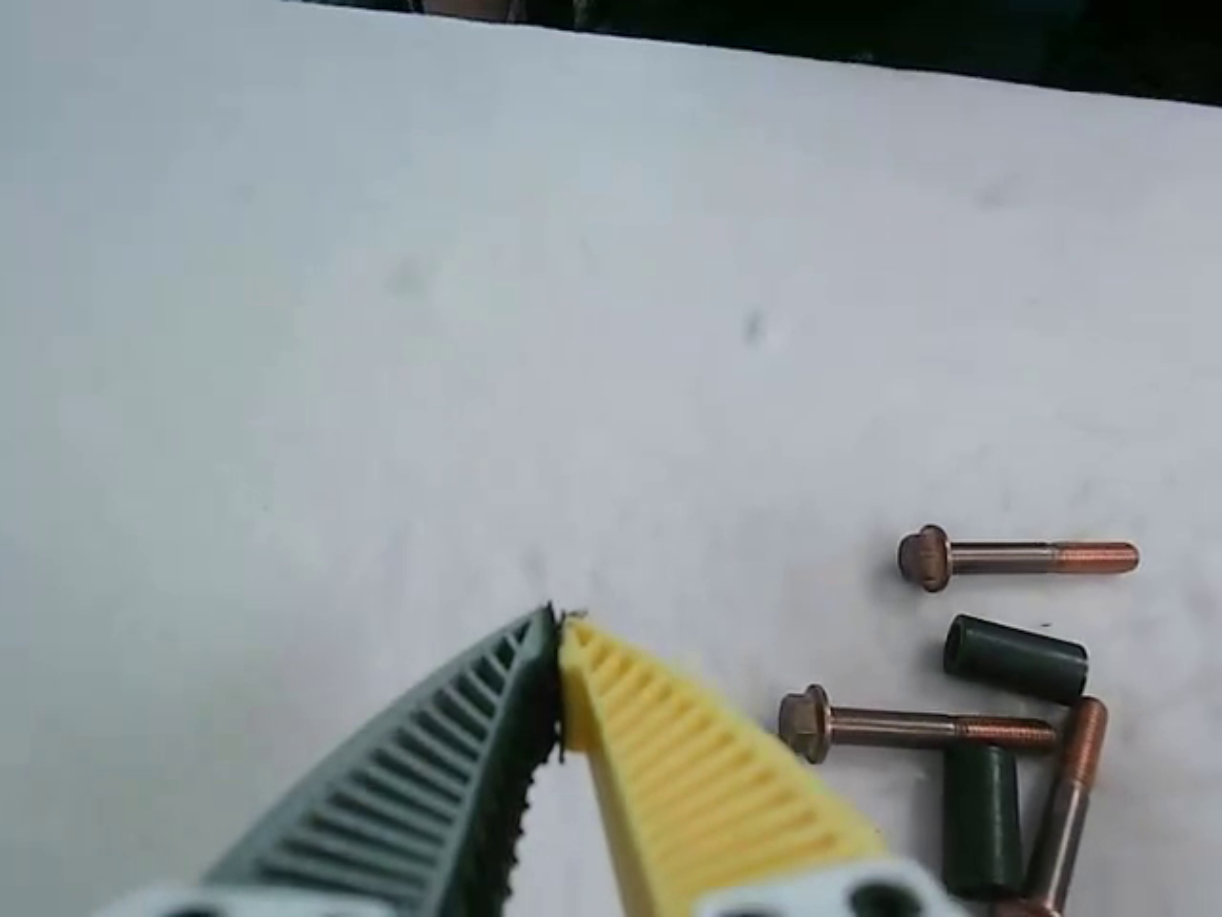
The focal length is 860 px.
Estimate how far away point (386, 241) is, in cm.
36.1
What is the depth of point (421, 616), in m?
0.254
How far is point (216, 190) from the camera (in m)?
0.382
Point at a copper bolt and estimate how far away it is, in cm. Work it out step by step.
Position in the image: (927, 558)
Opposite edges: (898, 558), (1138, 558)
Apparent size = 1138 - 898 = 240 px
Actual size: about 7.0 cm
Depth = focal length * actual size / apparent size = 860 * 7.0 / 240 = 25.1 cm
